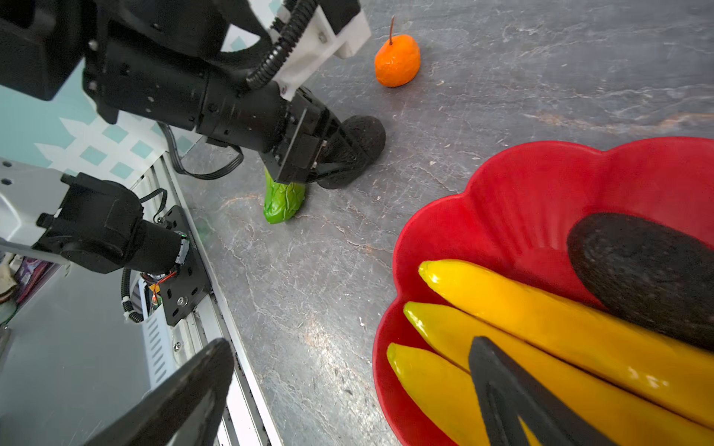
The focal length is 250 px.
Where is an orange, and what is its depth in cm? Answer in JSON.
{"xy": [398, 59], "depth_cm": 31.3}
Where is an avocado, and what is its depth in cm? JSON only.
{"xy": [643, 267], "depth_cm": 13.5}
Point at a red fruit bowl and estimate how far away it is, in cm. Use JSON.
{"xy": [502, 226], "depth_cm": 20.1}
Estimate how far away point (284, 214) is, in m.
0.30
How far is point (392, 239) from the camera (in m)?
0.26
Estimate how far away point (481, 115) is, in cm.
27.3
